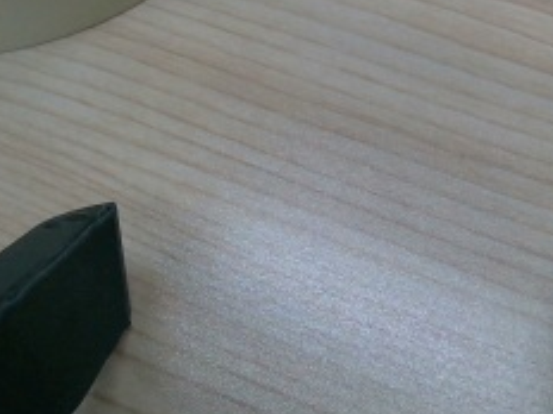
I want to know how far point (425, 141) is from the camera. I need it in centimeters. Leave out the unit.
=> 11.1
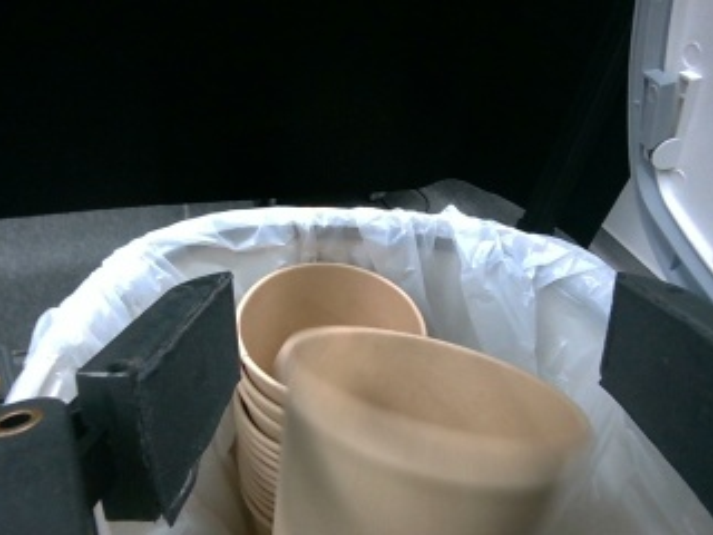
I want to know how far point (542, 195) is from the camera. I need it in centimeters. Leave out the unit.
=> 150.2
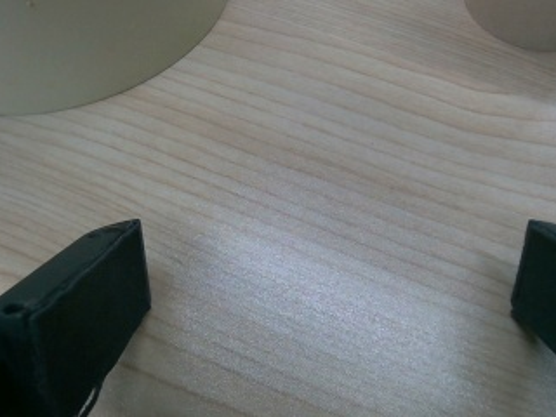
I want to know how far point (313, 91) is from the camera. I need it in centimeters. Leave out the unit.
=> 12.8
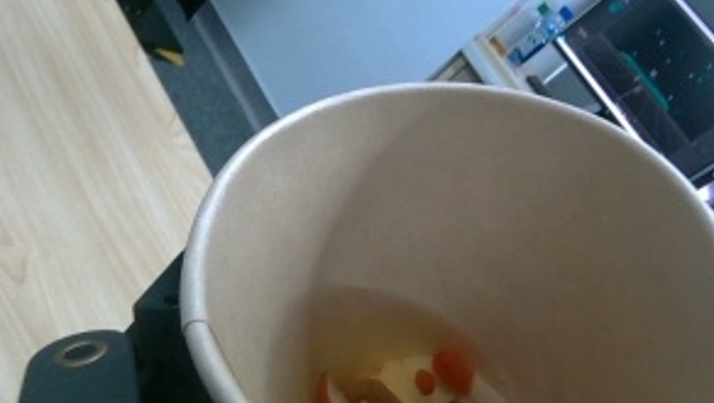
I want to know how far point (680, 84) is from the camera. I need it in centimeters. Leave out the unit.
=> 147.2
